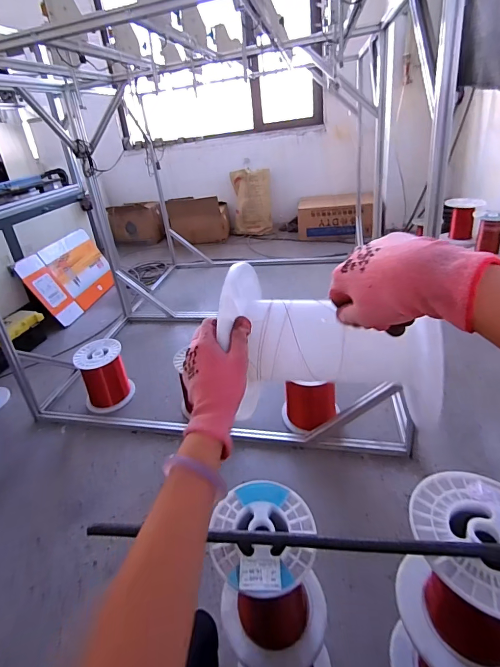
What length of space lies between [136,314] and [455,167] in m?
2.21

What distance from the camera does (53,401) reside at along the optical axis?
1568mm

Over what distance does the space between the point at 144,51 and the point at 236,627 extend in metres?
1.68

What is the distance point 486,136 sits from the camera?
192.4 cm

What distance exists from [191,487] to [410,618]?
0.60m

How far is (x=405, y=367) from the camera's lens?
4.339ft

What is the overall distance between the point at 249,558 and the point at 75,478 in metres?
0.90

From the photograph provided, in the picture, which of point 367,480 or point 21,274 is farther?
point 21,274

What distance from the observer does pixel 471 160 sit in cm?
207.8

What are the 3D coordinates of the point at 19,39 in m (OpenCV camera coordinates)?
(-0.627, -0.799, 0.789)

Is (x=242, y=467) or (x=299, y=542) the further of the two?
(x=242, y=467)

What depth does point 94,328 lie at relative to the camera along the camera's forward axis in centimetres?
211.6

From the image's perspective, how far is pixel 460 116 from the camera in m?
2.07

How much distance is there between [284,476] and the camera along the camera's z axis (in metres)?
1.20

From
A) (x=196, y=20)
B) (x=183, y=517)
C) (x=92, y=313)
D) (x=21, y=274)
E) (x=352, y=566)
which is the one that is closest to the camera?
(x=183, y=517)

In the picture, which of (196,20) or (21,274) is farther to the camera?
(21,274)

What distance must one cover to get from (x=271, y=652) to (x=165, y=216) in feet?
8.18

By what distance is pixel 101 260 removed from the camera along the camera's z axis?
2.56 m

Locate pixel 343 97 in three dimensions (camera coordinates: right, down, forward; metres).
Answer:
(0.547, -1.407, 1.936)

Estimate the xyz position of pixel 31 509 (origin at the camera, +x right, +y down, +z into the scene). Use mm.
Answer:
(-695, 530, 1168)

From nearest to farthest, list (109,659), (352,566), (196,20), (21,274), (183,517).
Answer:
(109,659) < (183,517) < (352,566) < (196,20) < (21,274)

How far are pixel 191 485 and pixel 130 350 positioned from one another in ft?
5.46

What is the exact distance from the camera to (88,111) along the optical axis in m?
1.52
